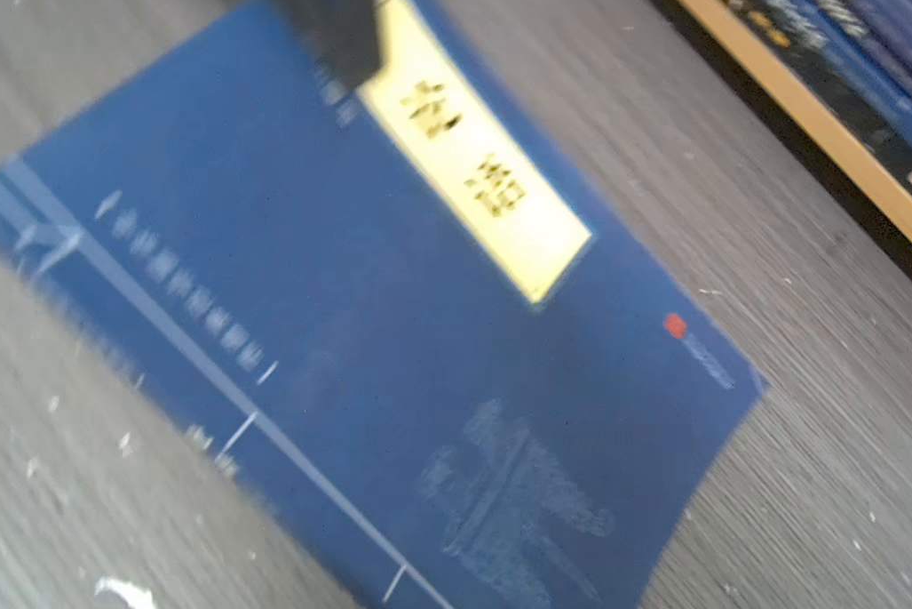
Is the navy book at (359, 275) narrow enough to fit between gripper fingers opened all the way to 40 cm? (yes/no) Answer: yes
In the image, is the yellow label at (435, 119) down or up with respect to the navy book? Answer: up
